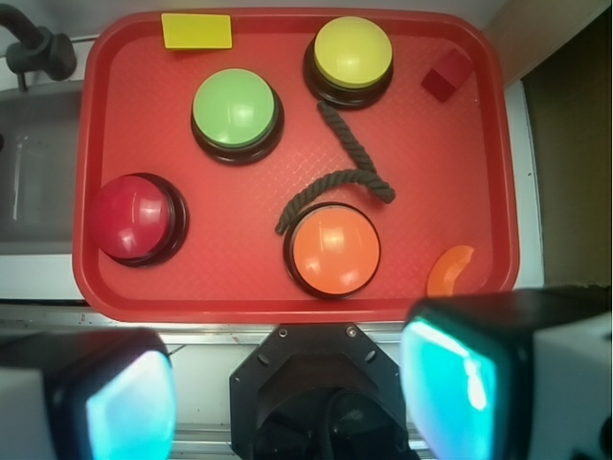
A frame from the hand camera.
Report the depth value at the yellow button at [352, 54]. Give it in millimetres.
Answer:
around 273 mm
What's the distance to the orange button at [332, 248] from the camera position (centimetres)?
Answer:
around 25.7 cm
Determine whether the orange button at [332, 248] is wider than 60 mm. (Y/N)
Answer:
Y
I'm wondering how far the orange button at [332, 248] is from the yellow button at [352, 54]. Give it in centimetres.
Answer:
around 17.3 cm
